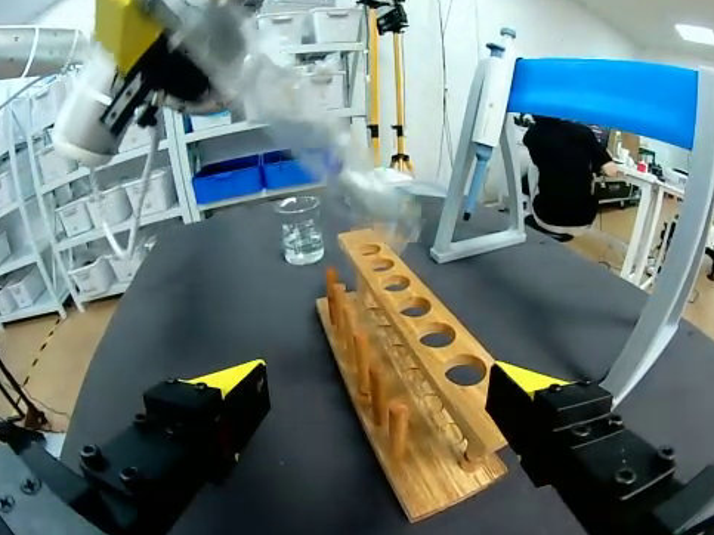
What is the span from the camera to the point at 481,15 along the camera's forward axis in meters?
2.001

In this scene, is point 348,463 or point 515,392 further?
point 348,463

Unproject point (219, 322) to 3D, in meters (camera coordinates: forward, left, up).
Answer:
(0.333, 0.160, -0.064)

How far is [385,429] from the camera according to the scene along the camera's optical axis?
19.1 cm

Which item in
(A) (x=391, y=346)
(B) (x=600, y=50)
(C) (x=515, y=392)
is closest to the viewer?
(C) (x=515, y=392)

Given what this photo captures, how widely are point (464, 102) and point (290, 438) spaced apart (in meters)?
2.875

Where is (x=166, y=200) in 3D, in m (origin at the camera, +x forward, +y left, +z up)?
(1.604, 1.163, 0.392)

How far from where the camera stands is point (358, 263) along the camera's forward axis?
9.82 inches

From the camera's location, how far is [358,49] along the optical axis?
1500 millimetres

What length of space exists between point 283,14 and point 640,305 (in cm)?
199.0

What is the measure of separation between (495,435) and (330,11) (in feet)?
6.504

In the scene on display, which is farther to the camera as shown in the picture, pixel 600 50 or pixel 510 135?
pixel 600 50

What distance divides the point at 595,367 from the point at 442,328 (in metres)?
0.177

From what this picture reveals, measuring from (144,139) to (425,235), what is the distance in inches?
71.15

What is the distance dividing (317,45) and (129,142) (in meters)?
1.248

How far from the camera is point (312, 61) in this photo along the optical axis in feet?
5.403

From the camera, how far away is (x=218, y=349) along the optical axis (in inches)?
11.57

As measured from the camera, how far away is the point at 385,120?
2.217 metres

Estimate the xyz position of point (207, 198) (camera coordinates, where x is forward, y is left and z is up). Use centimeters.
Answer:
(163.9, 87.5, 39.0)

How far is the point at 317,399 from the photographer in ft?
0.774

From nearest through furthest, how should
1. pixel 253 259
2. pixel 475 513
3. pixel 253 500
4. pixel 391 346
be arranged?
1. pixel 475 513
2. pixel 253 500
3. pixel 391 346
4. pixel 253 259

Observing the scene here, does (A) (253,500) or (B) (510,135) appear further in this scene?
(B) (510,135)

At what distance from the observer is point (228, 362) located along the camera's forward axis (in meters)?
0.276
